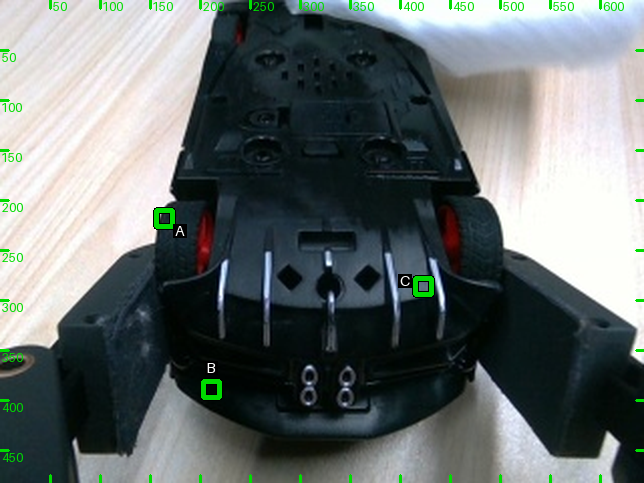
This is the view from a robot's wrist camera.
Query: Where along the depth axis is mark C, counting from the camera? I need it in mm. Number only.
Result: 73
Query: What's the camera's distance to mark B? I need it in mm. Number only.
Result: 81
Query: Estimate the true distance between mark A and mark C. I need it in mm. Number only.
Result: 48
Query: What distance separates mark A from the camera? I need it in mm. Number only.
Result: 79
